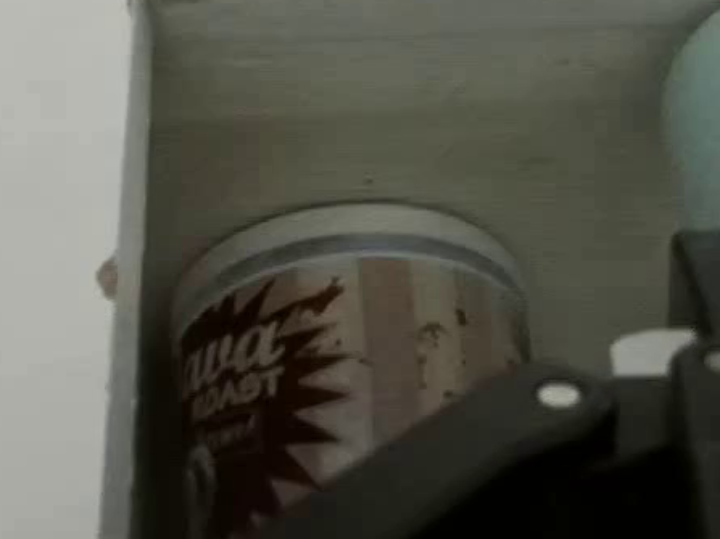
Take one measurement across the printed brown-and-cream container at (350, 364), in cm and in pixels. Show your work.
Real size ≈ 8.3 cm
Opposite edges: (177, 424), (482, 232)
Size in the image = √((482 − 177)² + (424 − 232)²) = 360 px
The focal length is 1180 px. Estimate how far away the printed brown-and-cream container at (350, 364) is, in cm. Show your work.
Depth = focal length × real size / size in the image = 1180 × 8.3 / 360 = 27.2 cm
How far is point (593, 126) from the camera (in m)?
0.27
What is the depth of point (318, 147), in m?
0.26
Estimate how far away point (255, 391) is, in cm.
25.4
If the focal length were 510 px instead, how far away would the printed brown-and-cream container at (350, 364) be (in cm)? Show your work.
Depth = focal length × real size / size in the image = 510 × 8.3 / 360 = 11.8 cm
